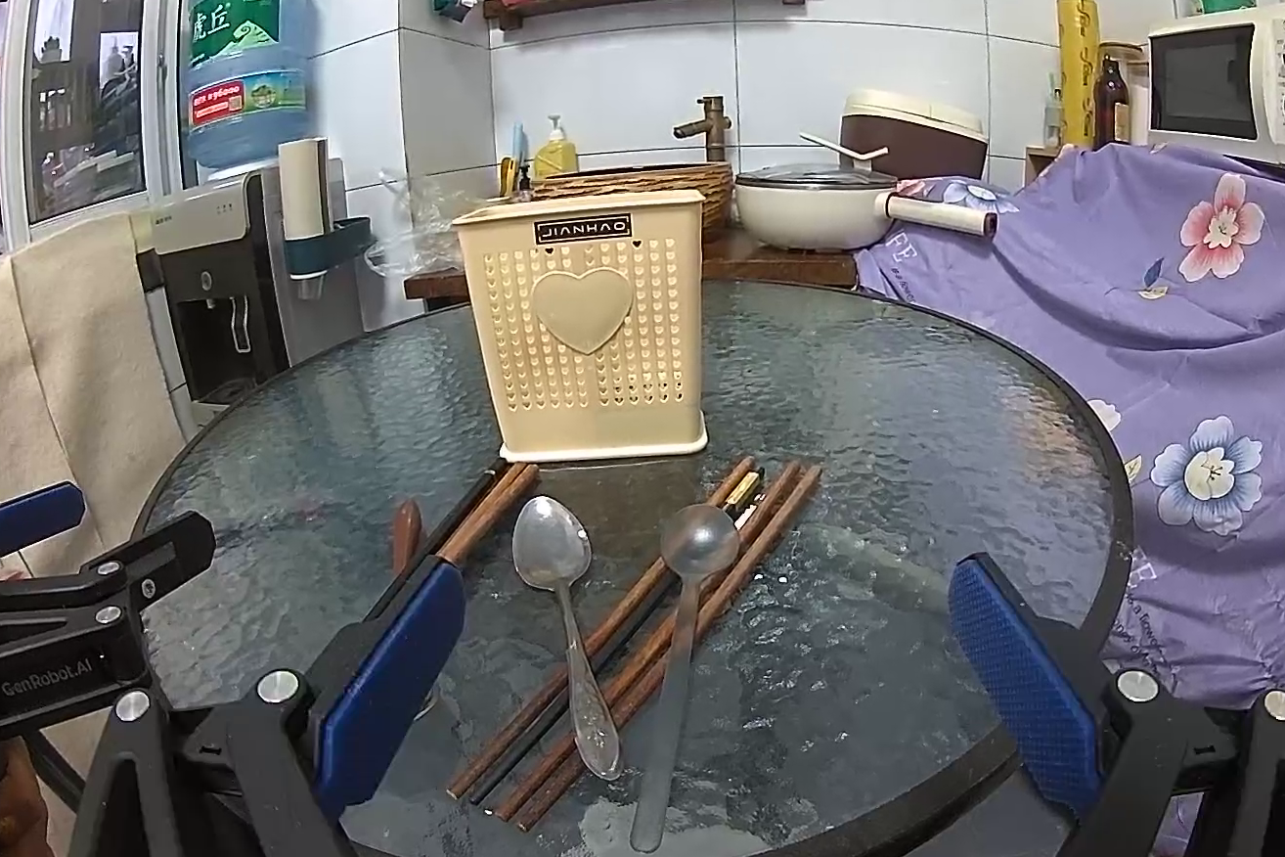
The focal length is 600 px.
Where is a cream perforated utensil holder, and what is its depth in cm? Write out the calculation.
Pixel: (592, 332)
Endpoints: (478, 335), (700, 320)
Size in the image = sqrt((700 - 478)^2 + (335 - 320)^2) = 223 px
Physical size: about 13.2 cm
Distance from the camera = focal length * physical size / size in the image = 600 * 13.2 / 223 = 35.5 cm
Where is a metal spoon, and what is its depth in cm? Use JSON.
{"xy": [562, 596], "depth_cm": 24.9}
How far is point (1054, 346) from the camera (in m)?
0.710
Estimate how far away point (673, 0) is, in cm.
117.0
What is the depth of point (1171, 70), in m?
0.708
